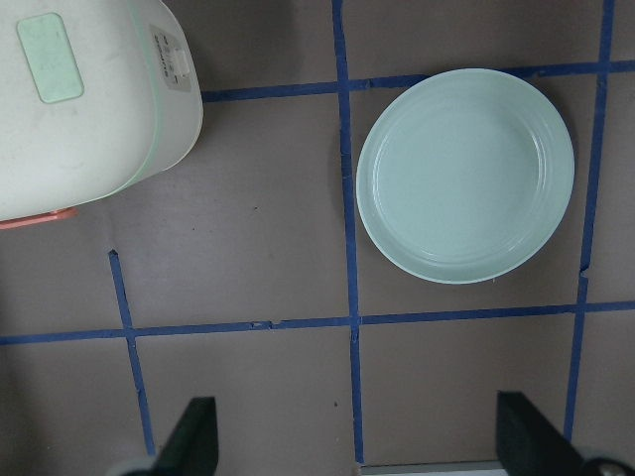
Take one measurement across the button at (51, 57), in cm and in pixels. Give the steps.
True size ≈ 2.5 cm
Opposite edges: (28, 65), (72, 51)
Size in pixels = √((72 - 28)² + (65 - 51)²) = 46 px
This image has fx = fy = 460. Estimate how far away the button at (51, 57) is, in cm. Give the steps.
Distance = focal length × true size / size in pixels = 460 × 2.5 / 46 = 25.0 cm
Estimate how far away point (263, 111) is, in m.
0.43
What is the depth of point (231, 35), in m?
0.41
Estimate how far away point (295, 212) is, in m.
0.46
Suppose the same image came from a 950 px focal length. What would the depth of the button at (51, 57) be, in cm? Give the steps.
Distance = focal length × true size / size in pixels = 950 × 2.5 / 46 = 51.6 cm
